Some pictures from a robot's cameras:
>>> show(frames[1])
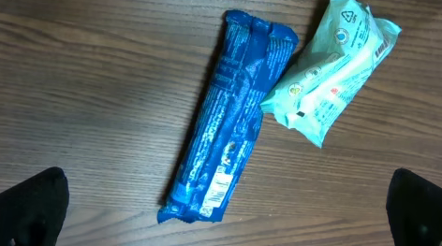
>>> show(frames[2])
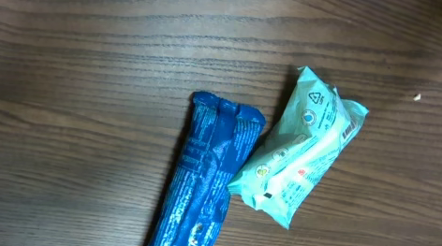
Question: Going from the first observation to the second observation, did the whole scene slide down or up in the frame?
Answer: Down

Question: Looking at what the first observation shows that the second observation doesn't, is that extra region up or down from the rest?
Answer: Down

